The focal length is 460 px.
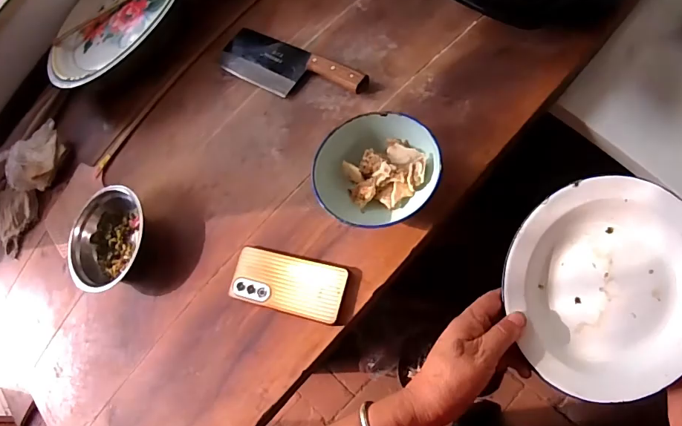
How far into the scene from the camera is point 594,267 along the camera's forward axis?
36.3 centimetres

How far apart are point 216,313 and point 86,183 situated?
16.01 inches

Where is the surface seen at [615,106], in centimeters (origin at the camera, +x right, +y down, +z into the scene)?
(44.5, -18.5, 63.9)

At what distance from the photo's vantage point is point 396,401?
0.344 m

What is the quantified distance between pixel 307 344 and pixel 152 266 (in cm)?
29.6

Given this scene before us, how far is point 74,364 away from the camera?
2.189 feet

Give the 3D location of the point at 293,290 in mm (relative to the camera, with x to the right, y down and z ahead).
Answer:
(-64, 103, 601)

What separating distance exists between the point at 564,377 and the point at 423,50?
0.545 metres

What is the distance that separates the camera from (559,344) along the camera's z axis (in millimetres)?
358

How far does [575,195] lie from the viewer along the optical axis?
367 mm

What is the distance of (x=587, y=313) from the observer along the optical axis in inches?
14.07

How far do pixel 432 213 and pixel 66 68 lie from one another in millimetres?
775

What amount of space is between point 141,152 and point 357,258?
461 millimetres

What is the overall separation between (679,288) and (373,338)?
103.2cm

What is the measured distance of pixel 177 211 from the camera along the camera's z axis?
0.705 metres

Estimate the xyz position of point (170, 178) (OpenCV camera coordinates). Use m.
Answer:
(-0.289, -0.061, 0.733)

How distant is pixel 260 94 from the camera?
2.416 ft

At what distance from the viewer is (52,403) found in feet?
2.154
